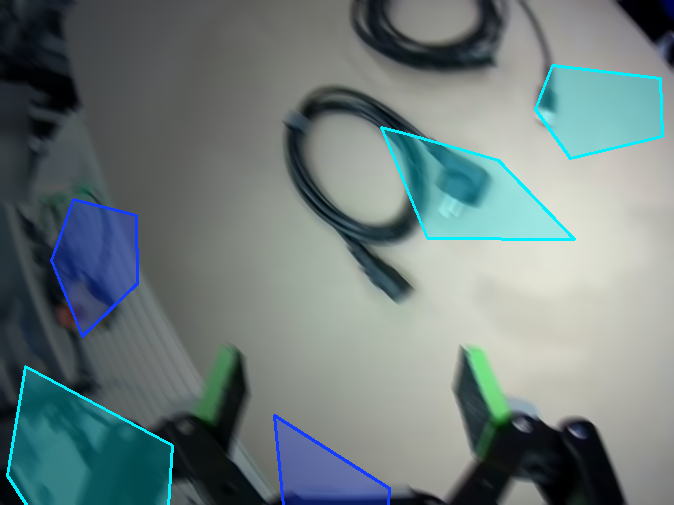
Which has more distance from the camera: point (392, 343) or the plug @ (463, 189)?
Point (392, 343)
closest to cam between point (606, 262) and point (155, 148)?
Point (606, 262)
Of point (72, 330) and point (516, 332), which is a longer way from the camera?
Point (72, 330)
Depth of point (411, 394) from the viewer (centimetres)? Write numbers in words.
Thirty-two centimetres
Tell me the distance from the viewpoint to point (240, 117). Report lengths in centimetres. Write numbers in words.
Thirty-six centimetres
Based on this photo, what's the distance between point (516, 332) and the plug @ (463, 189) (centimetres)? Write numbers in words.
Thirteen centimetres
